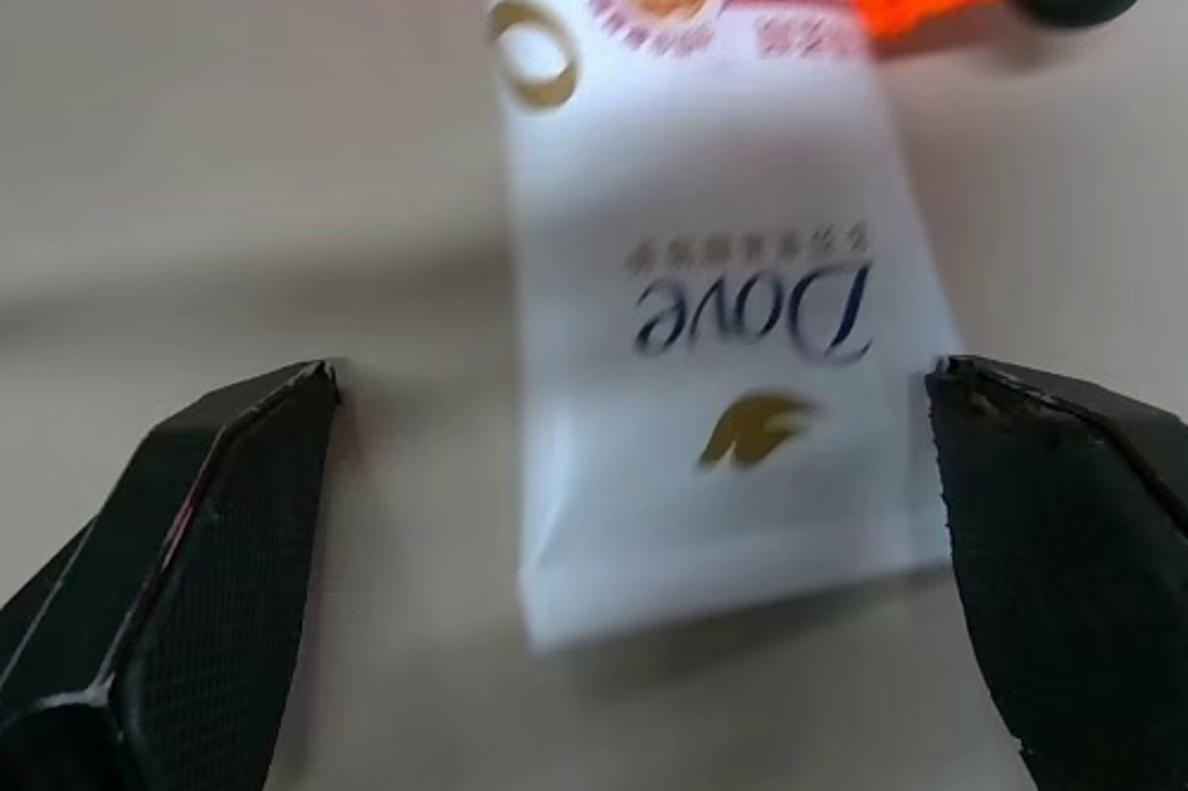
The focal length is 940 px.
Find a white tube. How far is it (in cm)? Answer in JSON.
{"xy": [686, 246], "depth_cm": 9.7}
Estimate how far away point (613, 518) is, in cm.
9.4
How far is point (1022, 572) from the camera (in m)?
0.080
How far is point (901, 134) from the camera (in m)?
0.121
